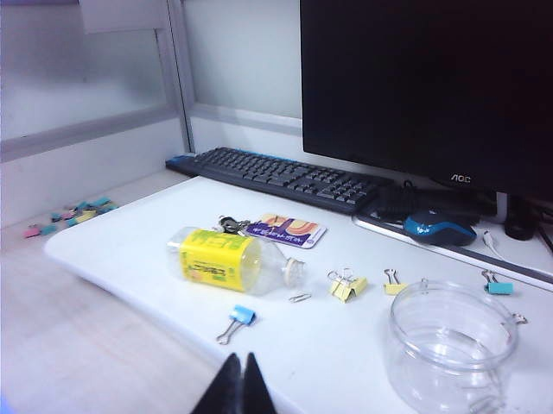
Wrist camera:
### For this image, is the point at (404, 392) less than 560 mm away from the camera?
Yes.

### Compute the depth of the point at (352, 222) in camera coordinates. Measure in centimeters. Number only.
62.0

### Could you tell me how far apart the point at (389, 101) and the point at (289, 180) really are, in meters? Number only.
0.241

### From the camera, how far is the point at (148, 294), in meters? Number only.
0.478

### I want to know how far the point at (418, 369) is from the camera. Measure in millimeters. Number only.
360

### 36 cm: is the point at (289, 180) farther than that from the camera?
Yes.

